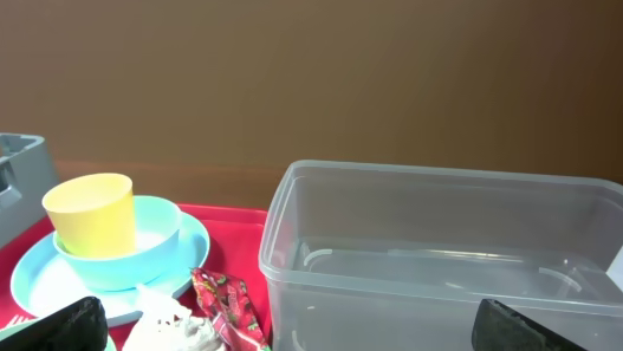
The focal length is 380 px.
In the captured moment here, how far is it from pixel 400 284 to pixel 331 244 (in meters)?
0.19

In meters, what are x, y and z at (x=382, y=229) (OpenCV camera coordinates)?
(0.073, 0.056, 0.403)

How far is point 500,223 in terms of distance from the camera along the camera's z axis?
382mm

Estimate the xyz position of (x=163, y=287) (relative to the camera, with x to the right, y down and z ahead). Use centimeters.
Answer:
(-13.2, 10.0, 33.4)

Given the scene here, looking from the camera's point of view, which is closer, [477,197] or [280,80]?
[477,197]

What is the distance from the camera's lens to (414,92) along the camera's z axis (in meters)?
0.57

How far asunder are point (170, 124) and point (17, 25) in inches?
10.49

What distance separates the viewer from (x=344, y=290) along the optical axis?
22.2 centimetres

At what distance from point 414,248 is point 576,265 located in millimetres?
145

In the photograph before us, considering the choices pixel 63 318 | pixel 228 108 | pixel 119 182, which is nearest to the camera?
pixel 63 318

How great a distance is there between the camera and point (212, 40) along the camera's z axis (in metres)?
0.55

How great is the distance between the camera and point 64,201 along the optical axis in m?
0.33

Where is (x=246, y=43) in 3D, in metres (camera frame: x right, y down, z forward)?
(-0.094, -0.191, 0.550)

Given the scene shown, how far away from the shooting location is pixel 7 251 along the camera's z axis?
390mm

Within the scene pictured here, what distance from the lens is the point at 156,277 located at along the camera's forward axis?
344 millimetres

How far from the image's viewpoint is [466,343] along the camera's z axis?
231 millimetres

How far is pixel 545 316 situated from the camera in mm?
212

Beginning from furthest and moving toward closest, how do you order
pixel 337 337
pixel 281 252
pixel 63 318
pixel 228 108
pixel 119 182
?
1. pixel 228 108
2. pixel 119 182
3. pixel 281 252
4. pixel 337 337
5. pixel 63 318

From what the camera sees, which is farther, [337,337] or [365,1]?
[365,1]

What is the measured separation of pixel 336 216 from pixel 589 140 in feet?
1.45

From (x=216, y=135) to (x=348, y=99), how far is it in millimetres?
214

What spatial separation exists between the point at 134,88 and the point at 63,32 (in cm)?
12.7
